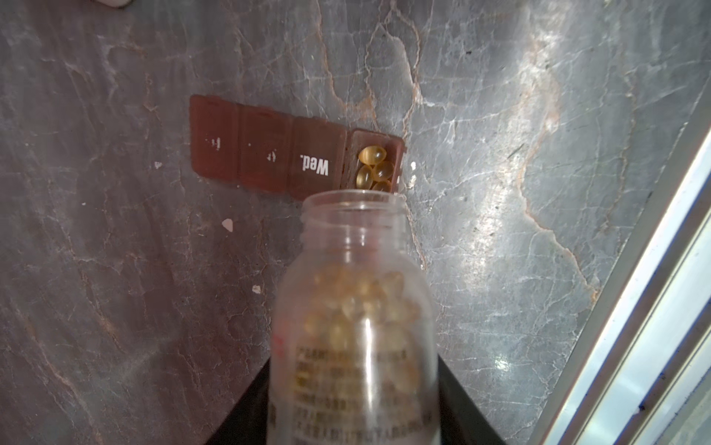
Is the spot at x=513, y=82 more than 3 inches from where the picture was taken?
A) No
B) Yes
B
How far into the scene is the spot at x=152, y=19, counting from the camera?
A) 2.7 inches
B) 5.7 inches
B
How far is the spot at x=287, y=175 from me, looking through this camera?
A) 7.9 inches
B) 12.1 inches
C) 5.2 inches
C
depth check: the spot at x=603, y=392 vs the spot at x=566, y=176, which is farther
A) the spot at x=603, y=392
B) the spot at x=566, y=176
A
